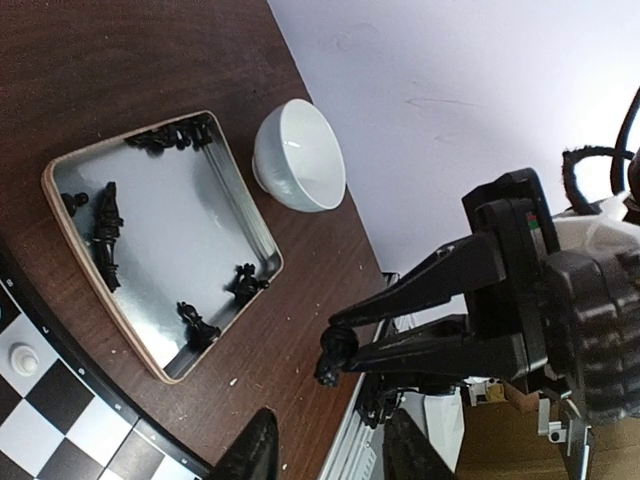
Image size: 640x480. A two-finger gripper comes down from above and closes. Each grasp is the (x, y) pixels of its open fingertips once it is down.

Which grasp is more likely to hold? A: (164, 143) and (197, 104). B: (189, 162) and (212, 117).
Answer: B

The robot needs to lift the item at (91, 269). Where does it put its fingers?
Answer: [[128, 120], [144, 157]]

